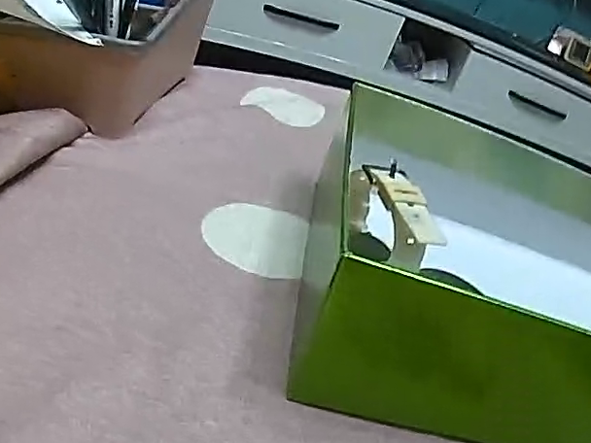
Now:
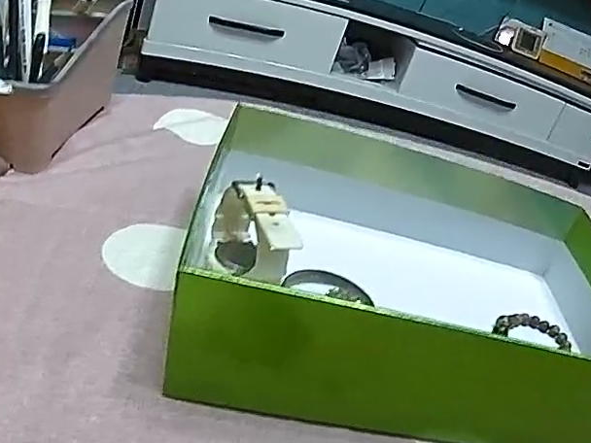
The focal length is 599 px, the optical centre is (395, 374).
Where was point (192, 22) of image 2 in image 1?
[247, 9]
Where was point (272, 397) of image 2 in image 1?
[415, 409]
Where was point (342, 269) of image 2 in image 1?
[454, 268]
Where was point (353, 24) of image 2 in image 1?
[409, 22]
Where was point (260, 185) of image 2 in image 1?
[394, 171]
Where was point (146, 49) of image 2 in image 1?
[197, 33]
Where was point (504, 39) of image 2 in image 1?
[555, 48]
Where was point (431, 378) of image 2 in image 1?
[586, 398]
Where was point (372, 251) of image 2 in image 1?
[478, 250]
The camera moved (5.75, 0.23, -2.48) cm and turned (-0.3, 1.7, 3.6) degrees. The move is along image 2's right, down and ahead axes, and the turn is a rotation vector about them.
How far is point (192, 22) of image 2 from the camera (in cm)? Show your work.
Same point in image 1: (247, 9)
Lens distortion: too large to triangulate
Estimated depth ~ 149.3 cm
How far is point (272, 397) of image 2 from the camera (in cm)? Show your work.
Same point in image 1: (415, 409)
Lens distortion: small
With the camera's turn undone = (415, 409) rotated by (0.3, -1.7, -3.6) degrees = (399, 405)
Shift in x = 399 - 272 = 127 px
Pixels from centre = 399 - 395 = 4 px
Depth = (focal length * move right - pixels from centre * move ahead) / shift = (599 * 5.75 - 4 * (-2.48)) / 127 = (3444.25 - (-9.92)) / 127 = 3454.17 / 127 = 27.2 cm
